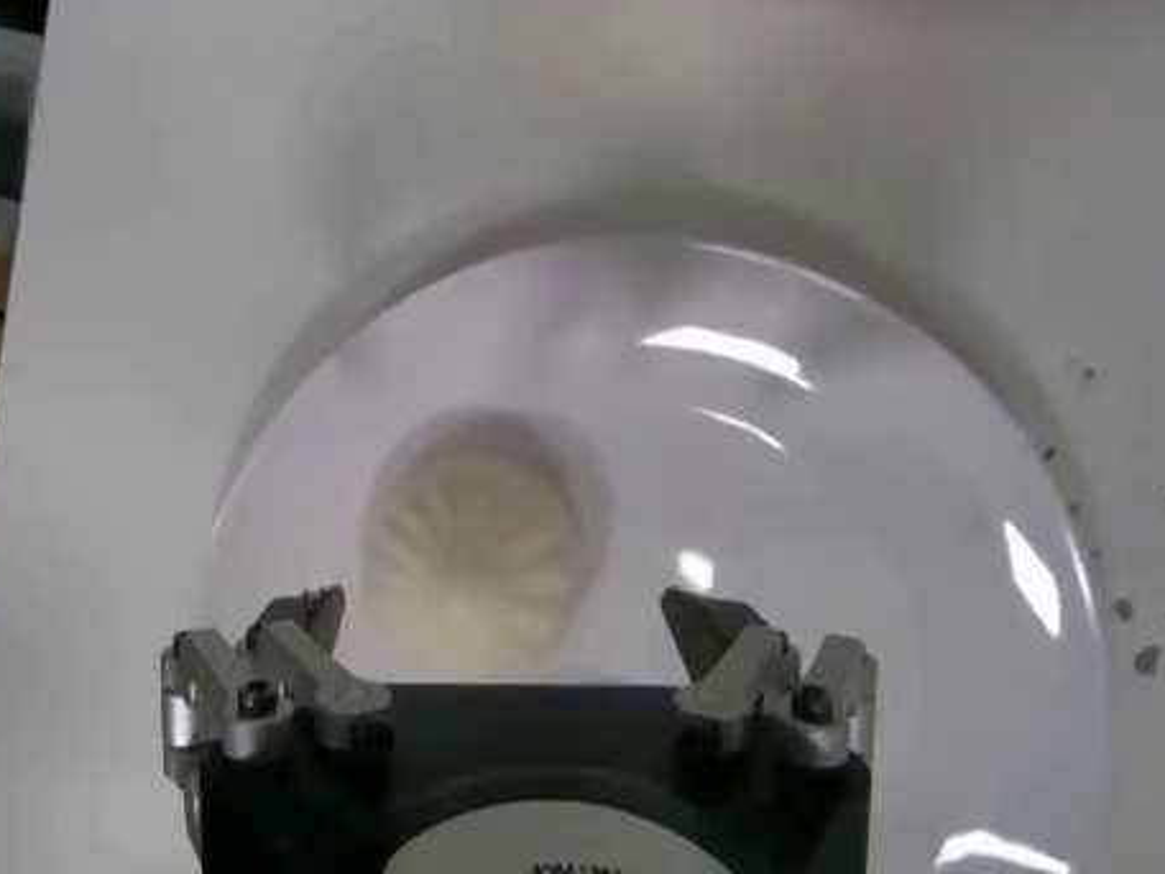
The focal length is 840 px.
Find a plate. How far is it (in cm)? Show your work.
Pixel: (800, 471)
Opposite edges: (309, 373), (1107, 669)
Apparent size = sqrt((1107 - 309)**2 + (669 - 373)**2) = 851 px
Real size ~ 28.6 cm
Depth = focal length * real size / apparent size = 840 * 28.6 / 851 = 28.2 cm
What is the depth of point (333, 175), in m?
0.316
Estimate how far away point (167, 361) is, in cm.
32.7
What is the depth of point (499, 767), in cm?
14.1
